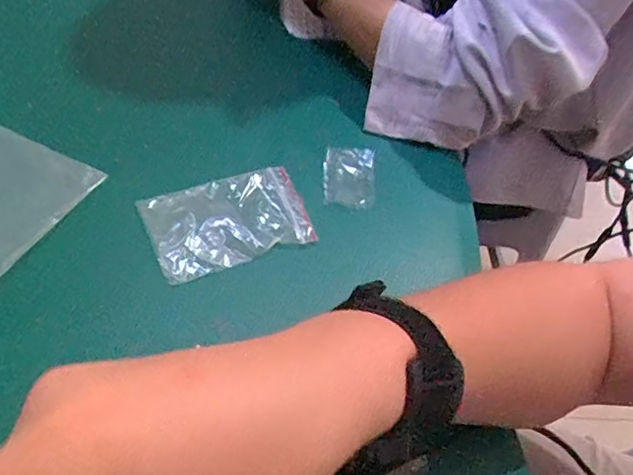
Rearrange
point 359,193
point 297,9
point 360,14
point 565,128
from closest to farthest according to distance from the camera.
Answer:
point 359,193
point 360,14
point 297,9
point 565,128

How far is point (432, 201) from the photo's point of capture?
0.439m

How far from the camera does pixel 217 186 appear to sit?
40.7 cm

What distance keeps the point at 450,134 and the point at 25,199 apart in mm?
343

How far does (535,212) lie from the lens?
28.92 inches

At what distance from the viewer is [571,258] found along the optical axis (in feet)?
2.776

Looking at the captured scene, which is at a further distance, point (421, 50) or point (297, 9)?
point (297, 9)

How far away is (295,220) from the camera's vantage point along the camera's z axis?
1.323 ft

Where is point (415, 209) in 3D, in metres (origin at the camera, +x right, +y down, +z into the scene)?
(0.080, -0.023, 0.434)

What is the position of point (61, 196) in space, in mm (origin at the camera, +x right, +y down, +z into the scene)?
(-185, -30, 386)

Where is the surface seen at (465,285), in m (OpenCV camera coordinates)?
(0.086, 0.028, 0.308)

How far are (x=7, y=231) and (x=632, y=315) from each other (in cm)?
40.5

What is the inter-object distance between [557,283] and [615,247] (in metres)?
0.542

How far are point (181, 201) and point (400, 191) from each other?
175 mm

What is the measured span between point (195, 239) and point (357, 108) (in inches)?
7.97

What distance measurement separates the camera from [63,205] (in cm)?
38.0

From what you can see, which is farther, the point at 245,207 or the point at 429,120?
the point at 429,120

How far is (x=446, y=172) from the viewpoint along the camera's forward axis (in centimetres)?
46.2

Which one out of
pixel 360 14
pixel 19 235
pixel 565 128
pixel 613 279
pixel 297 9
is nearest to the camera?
pixel 613 279

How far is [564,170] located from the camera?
679 mm

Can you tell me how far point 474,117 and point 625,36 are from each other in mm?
192

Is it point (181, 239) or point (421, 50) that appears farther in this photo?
point (421, 50)

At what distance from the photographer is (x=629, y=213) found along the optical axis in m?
0.754
